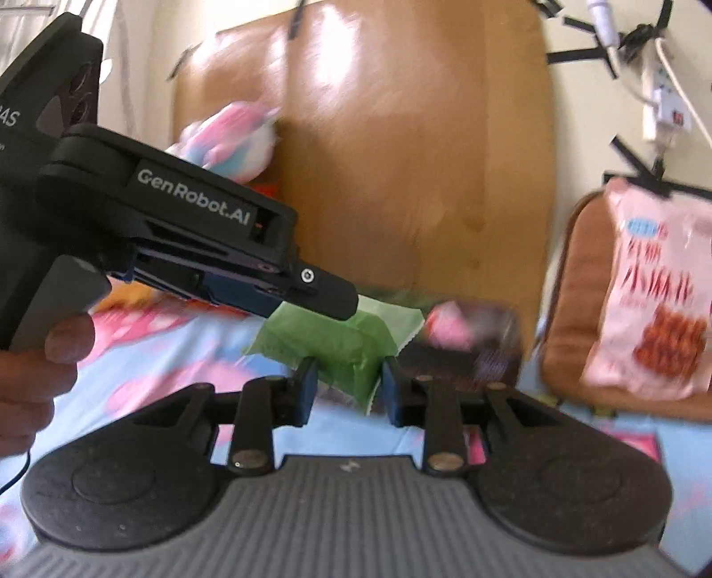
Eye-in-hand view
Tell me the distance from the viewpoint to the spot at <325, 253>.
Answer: Estimated at 51.4 cm.
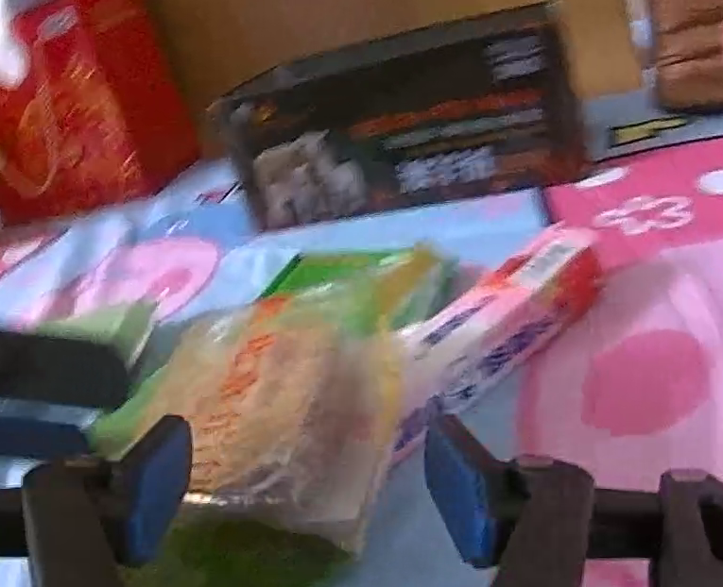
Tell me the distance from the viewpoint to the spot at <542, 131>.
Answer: Estimated at 33.7 cm.
